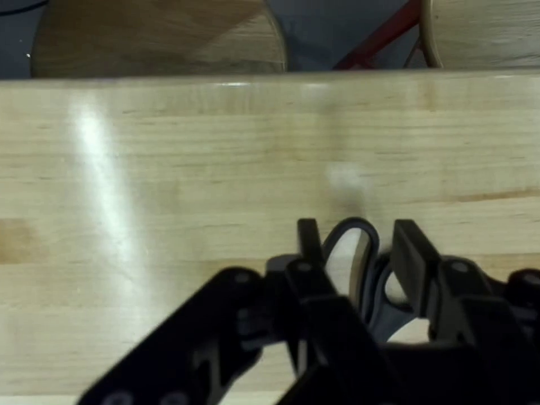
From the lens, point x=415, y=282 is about 14.8 centimeters away.
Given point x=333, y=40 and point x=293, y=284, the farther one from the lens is point x=333, y=40.
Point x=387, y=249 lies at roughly 22.6 centimeters from the camera.
